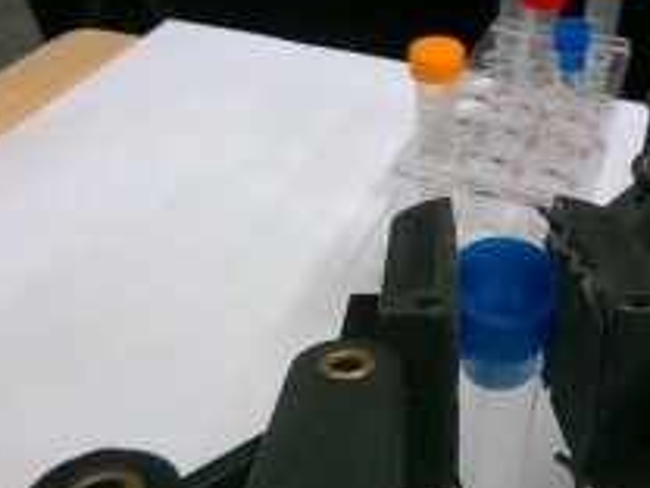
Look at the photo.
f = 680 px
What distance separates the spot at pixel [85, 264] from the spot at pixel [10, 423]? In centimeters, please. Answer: approx. 9.3 cm
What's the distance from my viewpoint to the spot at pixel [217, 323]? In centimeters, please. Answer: approx. 32.9 cm
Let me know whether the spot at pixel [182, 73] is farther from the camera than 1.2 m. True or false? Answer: false
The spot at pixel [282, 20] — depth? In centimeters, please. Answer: approx. 127.0 cm
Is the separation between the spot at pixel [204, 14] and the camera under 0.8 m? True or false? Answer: false
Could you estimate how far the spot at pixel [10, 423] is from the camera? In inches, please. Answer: approx. 11.8 in
